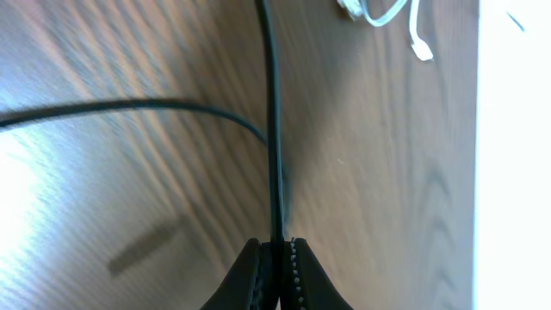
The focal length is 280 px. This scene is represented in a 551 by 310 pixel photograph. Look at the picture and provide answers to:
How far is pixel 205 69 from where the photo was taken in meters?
0.165

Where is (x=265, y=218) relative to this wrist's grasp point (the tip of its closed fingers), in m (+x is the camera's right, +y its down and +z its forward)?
(-0.009, 0.016, 0.126)

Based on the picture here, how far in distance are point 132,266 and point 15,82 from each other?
0.119 metres

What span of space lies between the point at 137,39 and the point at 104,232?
0.364ft

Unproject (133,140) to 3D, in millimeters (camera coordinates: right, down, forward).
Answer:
(-81, -8, 157)

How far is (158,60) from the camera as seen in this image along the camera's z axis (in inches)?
5.96

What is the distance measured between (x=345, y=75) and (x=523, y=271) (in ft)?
1.464

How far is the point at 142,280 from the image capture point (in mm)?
184

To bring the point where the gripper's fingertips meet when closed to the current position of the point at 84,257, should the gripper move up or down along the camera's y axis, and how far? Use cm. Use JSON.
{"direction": "down", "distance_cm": 2.6}

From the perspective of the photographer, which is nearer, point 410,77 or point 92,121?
point 92,121

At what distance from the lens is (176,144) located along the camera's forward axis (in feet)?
0.556

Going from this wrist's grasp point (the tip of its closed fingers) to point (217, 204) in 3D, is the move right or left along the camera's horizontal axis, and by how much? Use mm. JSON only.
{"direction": "left", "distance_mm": 41}

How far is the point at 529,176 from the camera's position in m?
0.335

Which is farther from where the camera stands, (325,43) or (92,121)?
(325,43)

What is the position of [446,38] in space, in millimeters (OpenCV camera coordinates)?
(164, -114, 270)

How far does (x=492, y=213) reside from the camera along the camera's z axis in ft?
1.343

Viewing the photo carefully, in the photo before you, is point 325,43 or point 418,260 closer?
point 325,43

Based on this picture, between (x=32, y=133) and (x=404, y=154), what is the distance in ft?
0.971

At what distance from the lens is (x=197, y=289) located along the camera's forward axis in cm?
20.9

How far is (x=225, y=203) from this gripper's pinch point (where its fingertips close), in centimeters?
11.0

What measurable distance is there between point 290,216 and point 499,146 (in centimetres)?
29.6

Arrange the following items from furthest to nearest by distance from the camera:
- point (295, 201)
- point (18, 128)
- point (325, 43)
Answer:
point (295, 201), point (325, 43), point (18, 128)

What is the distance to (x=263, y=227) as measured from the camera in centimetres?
22.3

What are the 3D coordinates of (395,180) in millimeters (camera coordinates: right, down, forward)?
(125, 27, 297)

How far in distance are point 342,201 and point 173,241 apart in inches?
5.96

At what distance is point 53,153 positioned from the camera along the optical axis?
140 mm

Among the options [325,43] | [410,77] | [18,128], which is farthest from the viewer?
[410,77]
